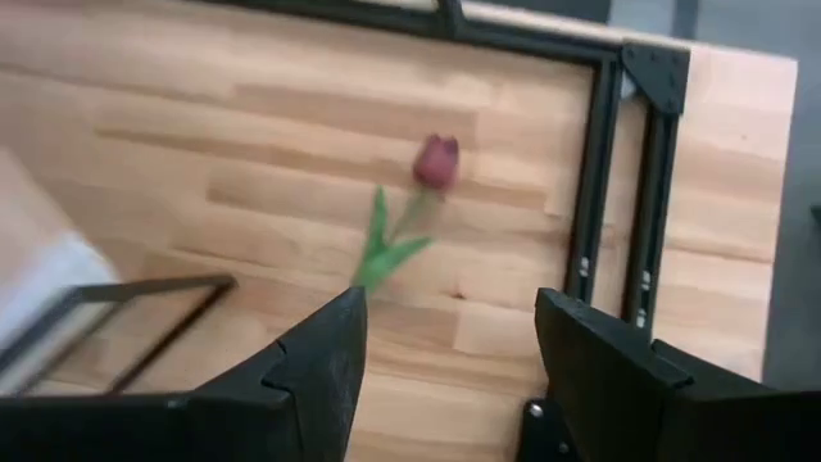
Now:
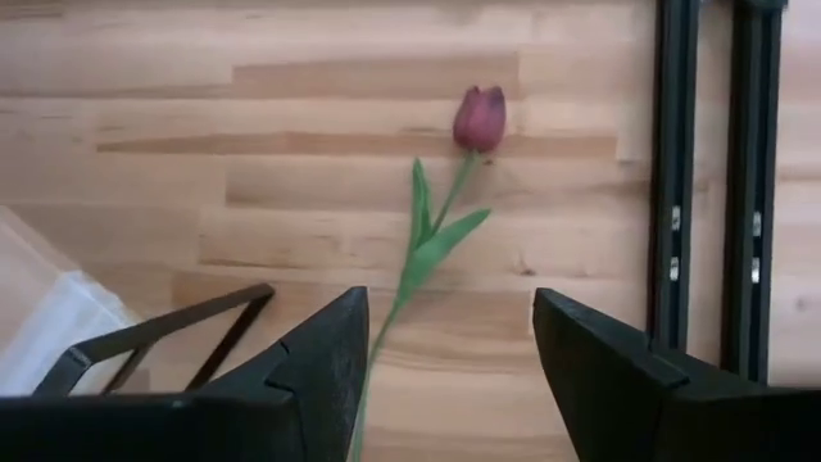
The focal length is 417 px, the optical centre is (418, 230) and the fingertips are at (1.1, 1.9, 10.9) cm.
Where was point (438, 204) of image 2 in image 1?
[391, 226]
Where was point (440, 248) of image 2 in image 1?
[388, 264]
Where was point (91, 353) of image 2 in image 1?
[86, 295]
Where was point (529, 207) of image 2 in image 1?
[467, 240]
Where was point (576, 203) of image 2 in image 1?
[507, 243]
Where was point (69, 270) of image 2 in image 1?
[70, 228]
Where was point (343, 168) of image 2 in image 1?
[314, 184]
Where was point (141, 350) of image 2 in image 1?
[118, 308]
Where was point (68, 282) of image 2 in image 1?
[66, 239]
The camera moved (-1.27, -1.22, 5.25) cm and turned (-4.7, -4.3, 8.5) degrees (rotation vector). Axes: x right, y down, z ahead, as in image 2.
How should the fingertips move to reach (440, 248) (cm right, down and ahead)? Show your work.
In image 1: (388, 264)
Lens distortion: small
With the camera's turn undone = (388, 264) rotated by (4.7, 4.3, -8.5) degrees = (422, 232)
Parallax in x = 422 - 440 = -18 px
Pixels from centre = 422 - 418 = 4 px
Depth = (focal length · move right - pixels from centre · move ahead) / parallax = (417 · (-1.27) - 4 · 5.25) / (-18) = (-529.59 - 21) / (-18) = -550.59 / (-18) = 30.6 cm
Right of the camera = (x - centre x) · depth / focal length = (440 - 418) · 30.6 / 417 = 1.6 cm
Down from the camera = (y - centre y) · depth / focal length = (248 - 230) · 30.6 / 417 = 1.3 cm
Offset = (right, down, depth) - fingertips = (1.6, 1.3, 30.6) - (1.1, 1.9, 10.9) = (0.5, -0.6, 19.7) cm
Between the fingers? no
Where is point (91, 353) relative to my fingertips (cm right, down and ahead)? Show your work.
In image 1: (86, 295)
Lens distortion: small
With the camera's turn undone = (86, 295) rotated by (4.7, 4.3, -8.5) degrees = (148, 301)
Parallax in x = 148 - 91 = 57 px
Pixels from centre = 148 - 418 = -270 px
Depth = (focal length · move right - pixels from centre · move ahead) / parallax = (417 · (-1.27) - (-270) · 5.25) / 57 = (-529.59 - (-1417.5)) / 57 = 887.91 / 57 = 15.6 cm
Right of the camera ≈ -12.5 cm
Down from the camera ≈ 4.7 cm
Offset = (right, down, depth) - fingertips = (-12.5, 4.7, 15.6) - (1.1, 1.9, 10.9) = (-13.6, 2.8, 4.7) cm
Between the fingers? no
